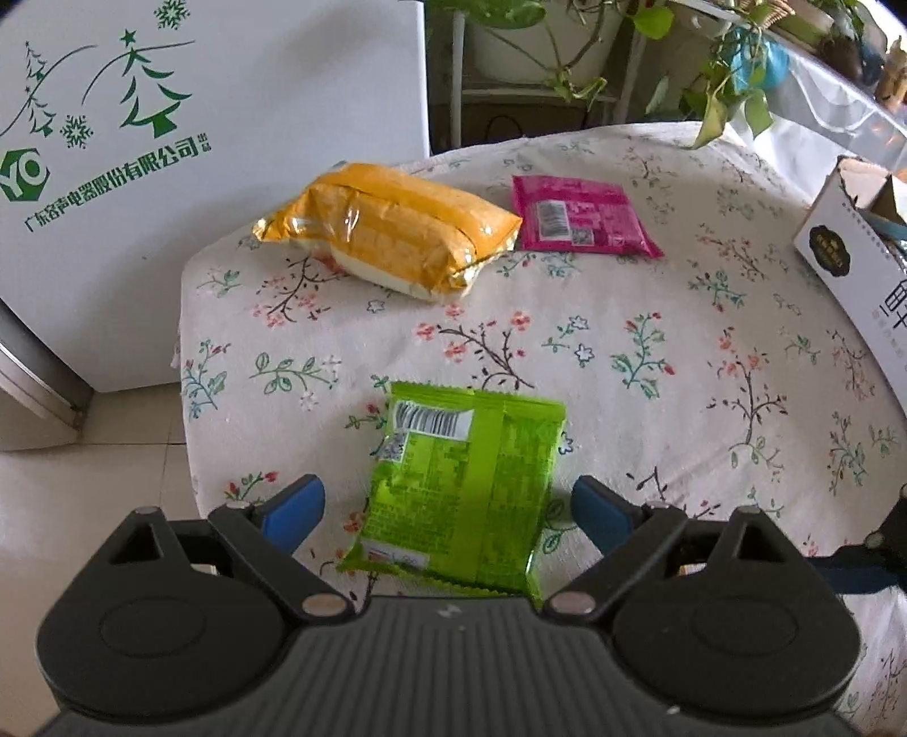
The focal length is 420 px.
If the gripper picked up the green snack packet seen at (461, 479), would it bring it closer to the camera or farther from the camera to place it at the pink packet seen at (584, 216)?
Farther
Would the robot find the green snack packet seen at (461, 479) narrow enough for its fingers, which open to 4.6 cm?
No
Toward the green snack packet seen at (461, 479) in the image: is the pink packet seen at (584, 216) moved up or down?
Down
